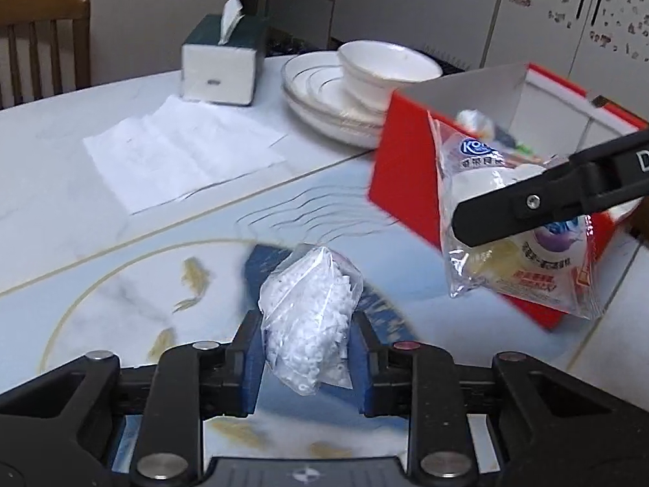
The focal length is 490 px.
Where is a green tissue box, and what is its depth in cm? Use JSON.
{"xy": [223, 63], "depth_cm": 53.3}
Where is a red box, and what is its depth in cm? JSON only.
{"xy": [408, 164], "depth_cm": 39.4}
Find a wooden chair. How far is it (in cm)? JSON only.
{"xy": [8, 12], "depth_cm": 88.6}
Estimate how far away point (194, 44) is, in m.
0.521
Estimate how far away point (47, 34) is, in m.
0.984
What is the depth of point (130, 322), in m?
0.299
